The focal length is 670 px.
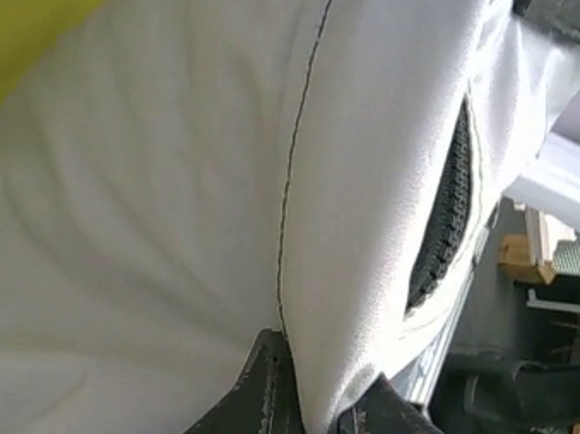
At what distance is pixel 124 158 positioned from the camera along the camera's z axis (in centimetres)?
19.7

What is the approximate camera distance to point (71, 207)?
0.676 feet

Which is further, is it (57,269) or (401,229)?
(57,269)

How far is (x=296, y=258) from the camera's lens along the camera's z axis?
0.385ft

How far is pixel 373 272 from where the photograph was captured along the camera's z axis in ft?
0.365

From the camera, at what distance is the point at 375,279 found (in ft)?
0.364

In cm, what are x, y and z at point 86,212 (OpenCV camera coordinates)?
(-6.0, -0.1, 20.2)

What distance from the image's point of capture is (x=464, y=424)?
2.637m

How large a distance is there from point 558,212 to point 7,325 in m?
0.445

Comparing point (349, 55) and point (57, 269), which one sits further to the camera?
point (57, 269)

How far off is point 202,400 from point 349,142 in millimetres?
81

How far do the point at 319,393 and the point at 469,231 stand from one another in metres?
0.073

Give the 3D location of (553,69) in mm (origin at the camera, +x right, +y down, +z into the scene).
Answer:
(89, -50, 223)

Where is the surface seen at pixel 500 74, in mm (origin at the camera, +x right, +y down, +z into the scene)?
(61, -41, 193)

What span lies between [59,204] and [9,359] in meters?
0.049

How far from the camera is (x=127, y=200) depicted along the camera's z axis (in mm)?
194

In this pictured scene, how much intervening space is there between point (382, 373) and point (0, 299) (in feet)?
0.485

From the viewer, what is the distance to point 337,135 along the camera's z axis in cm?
12.2

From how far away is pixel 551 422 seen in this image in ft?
8.226

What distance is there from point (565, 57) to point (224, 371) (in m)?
0.158
